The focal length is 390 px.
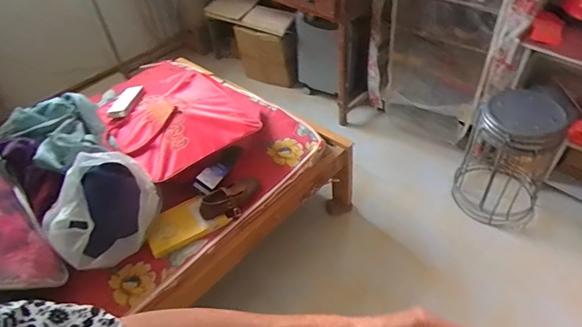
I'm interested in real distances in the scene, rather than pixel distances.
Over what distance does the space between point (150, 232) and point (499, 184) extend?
1.317m

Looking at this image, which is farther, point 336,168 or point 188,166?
point 336,168

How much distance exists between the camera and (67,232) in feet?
3.402

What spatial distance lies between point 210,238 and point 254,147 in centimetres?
38.8

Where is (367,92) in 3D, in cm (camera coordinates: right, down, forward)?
(40.9, -38.4, 211.7)

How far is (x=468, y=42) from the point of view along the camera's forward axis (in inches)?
64.28

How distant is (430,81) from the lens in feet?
6.045

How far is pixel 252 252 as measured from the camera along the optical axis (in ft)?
4.171

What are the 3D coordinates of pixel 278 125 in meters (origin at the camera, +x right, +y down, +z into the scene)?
(-0.051, -0.152, 1.564)

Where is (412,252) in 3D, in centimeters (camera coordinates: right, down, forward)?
(51.7, 37.9, 167.0)

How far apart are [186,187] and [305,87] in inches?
51.32

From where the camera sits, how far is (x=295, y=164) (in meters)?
1.443

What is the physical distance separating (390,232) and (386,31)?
3.135 ft

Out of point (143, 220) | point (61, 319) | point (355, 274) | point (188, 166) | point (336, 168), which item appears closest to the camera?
point (61, 319)

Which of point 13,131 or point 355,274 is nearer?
point 13,131

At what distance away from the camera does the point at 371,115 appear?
214.8 cm

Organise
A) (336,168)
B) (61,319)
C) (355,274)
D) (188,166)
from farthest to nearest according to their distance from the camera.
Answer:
(355,274), (336,168), (188,166), (61,319)

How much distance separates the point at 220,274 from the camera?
1.210 m

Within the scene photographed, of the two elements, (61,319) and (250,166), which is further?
(250,166)

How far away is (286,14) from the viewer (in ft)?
7.065

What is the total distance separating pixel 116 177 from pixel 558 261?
63.12 inches

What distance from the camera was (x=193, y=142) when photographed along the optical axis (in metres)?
1.346

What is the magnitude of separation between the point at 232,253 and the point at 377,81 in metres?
1.278
